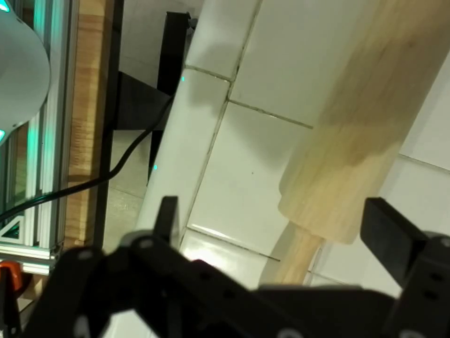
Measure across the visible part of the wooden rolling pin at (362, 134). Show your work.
Real span ≈ 5.3 cm
Opposite edges: (320, 113), (398, 152)
Apparent span = √((398 − 320)² + (152 − 113)²) = 87 px
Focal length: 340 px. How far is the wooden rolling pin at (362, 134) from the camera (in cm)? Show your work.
Distance = focal length × real span ÷ apparent span = 340 × 5.3 ÷ 87 = 20.7 cm
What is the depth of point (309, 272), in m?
0.284
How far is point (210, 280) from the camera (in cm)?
9.0
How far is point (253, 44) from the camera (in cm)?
26.4
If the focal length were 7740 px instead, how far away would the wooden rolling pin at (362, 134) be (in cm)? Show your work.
Distance = focal length × real span ÷ apparent span = 7740 × 5.3 ÷ 87 = 471.5 cm
